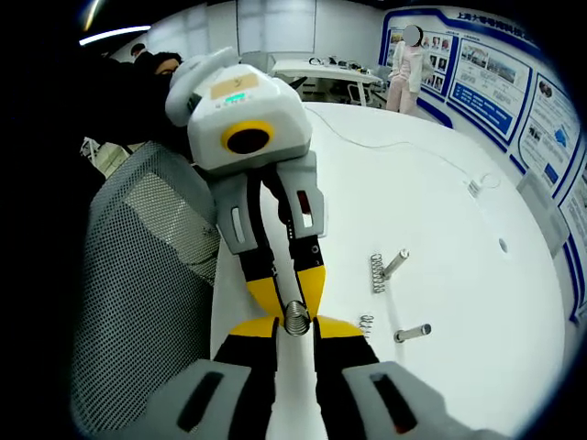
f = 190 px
Give me the depth of the surface at [412, 170]. Report lengths in cm. 38.6 centimeters
As seen in the photo, which lies farther from the camera: the surface at [351, 386] or the surface at [357, 248]? the surface at [357, 248]
I want to know how far the surface at [241, 244] is from the camera. Report lengths in cm. 13.5 centimeters
